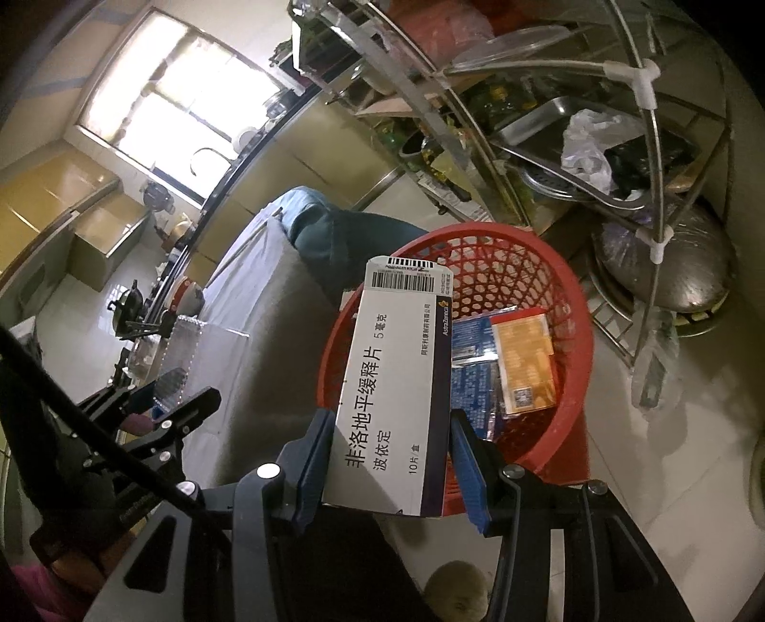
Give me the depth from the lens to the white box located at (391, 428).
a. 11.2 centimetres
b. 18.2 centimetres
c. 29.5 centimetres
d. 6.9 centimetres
a.
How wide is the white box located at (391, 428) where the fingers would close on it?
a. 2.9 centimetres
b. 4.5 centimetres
b.
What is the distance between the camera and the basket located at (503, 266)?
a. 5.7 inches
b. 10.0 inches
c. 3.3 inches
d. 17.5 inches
b.
